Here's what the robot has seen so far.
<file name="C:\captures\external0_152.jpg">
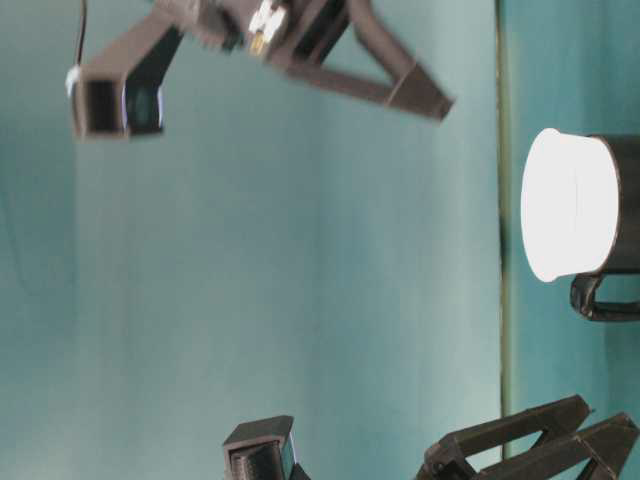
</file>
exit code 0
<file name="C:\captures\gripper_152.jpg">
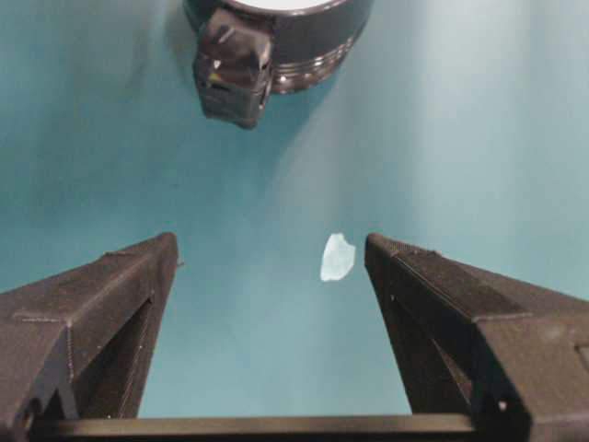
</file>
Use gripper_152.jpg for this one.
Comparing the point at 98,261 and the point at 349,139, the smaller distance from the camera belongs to the point at 98,261.
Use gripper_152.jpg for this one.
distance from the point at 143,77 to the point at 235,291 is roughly ninety-three millimetres
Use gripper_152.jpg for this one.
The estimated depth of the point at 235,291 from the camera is two hundred twenty-one millimetres.
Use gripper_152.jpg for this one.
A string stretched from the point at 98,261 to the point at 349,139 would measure one hundred twenty-eight millimetres.
